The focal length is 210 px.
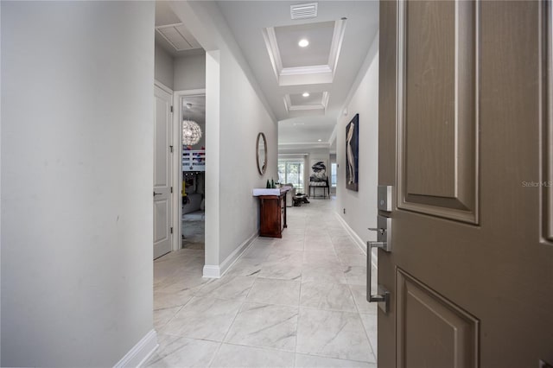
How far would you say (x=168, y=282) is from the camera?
2203mm

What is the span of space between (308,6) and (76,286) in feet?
9.20

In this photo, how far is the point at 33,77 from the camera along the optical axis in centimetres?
75

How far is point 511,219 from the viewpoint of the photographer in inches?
14.2

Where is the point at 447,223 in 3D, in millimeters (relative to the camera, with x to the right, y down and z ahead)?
(386, 89, 478)

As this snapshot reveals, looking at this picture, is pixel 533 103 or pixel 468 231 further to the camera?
pixel 468 231

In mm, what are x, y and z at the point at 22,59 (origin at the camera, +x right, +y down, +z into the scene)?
(-867, -426, 719)

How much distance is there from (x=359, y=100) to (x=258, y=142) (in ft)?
6.20

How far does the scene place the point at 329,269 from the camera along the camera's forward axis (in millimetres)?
2518

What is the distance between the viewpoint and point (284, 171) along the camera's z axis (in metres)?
13.9

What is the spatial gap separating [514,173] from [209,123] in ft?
7.74

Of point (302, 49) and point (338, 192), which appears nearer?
point (302, 49)

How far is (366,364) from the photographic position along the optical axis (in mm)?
1225

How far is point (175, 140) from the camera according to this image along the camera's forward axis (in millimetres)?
3254

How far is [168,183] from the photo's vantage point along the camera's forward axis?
3.21 meters

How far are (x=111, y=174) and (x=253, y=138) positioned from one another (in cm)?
286

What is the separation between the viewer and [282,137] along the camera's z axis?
9.55 metres

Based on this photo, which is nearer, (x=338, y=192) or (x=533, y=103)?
(x=533, y=103)

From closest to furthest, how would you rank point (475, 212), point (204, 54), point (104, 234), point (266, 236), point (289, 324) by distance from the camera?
point (475, 212), point (104, 234), point (289, 324), point (204, 54), point (266, 236)

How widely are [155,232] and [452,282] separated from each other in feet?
10.7

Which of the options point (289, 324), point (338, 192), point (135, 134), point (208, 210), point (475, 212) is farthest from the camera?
point (338, 192)

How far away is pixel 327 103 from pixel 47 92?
16.2 feet

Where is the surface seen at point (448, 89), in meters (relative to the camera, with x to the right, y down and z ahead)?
(0.39, -0.22, 0.48)
